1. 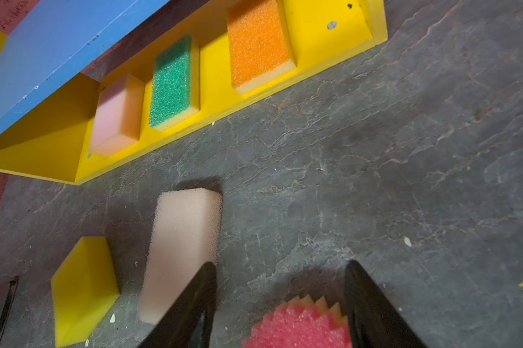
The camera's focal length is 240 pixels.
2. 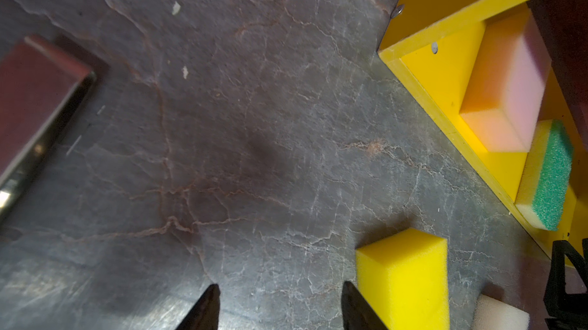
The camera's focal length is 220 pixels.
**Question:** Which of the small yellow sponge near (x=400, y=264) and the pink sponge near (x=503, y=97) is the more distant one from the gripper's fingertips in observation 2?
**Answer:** the pink sponge

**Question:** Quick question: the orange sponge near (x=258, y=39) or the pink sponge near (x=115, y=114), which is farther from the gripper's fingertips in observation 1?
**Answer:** the pink sponge

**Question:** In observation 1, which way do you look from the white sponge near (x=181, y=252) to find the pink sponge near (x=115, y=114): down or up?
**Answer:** up

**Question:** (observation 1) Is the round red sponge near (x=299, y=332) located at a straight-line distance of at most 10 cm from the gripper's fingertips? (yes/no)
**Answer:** yes

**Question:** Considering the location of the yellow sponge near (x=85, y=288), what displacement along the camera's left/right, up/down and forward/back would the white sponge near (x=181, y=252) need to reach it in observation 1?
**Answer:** left by 12.6 cm, down by 5.8 cm, forward by 4.6 cm

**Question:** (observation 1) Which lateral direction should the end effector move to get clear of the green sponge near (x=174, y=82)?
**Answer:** right

